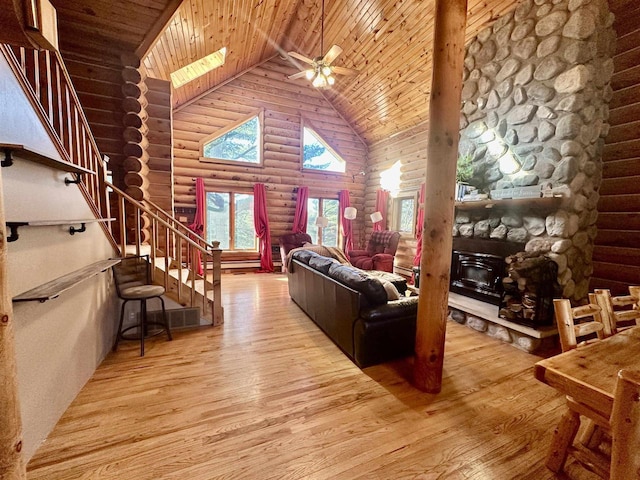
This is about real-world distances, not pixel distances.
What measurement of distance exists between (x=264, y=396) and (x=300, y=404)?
0.96ft

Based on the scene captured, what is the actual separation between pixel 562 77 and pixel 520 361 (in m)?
3.08

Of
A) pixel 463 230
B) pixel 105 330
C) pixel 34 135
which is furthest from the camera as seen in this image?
pixel 463 230

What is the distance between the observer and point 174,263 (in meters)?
3.87

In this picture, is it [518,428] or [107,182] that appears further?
[107,182]

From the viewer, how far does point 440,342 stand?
2.12 meters

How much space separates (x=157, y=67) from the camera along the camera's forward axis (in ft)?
13.8

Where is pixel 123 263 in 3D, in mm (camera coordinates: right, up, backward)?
(-2147, -257, -2926)

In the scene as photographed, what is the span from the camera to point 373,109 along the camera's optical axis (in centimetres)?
668

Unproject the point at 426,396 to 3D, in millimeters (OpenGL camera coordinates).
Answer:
(829, -1218, -2084)

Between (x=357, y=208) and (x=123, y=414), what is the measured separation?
274 inches

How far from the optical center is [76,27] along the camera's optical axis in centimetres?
301

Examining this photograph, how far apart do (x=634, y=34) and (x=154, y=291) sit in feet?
18.5

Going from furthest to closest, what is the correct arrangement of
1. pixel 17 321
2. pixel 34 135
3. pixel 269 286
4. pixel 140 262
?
pixel 269 286 → pixel 140 262 → pixel 34 135 → pixel 17 321

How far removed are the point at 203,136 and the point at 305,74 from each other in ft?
10.6

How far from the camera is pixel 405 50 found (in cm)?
476

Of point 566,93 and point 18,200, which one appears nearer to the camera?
point 18,200

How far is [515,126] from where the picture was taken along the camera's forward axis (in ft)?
11.2

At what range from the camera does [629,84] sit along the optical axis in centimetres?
290

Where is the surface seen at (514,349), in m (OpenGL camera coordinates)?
(2.10, -1.18, -2.90)

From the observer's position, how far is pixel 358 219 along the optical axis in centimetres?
804

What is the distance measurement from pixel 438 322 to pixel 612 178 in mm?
2908

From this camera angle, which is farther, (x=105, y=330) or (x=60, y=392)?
(x=105, y=330)
